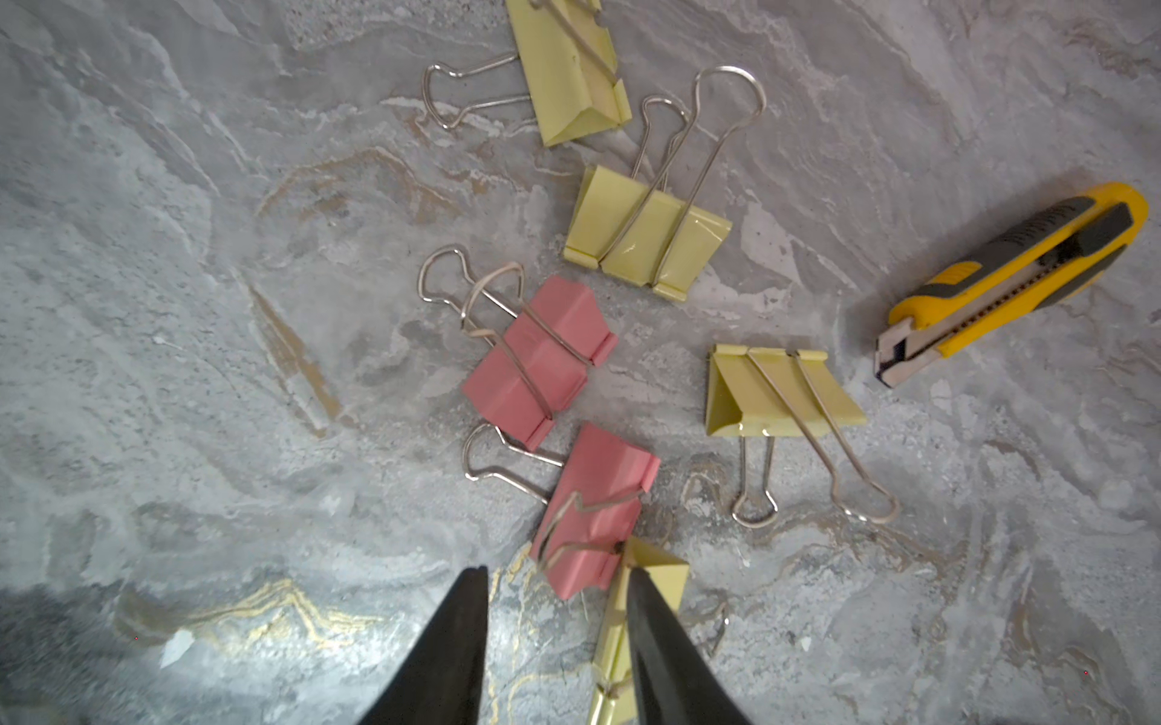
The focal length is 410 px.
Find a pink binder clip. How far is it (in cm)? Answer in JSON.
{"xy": [610, 472], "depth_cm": 14.0}
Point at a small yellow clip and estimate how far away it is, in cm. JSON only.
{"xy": [614, 701], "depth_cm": 13.0}
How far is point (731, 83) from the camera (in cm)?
16.7
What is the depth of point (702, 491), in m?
0.168
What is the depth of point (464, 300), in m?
0.148
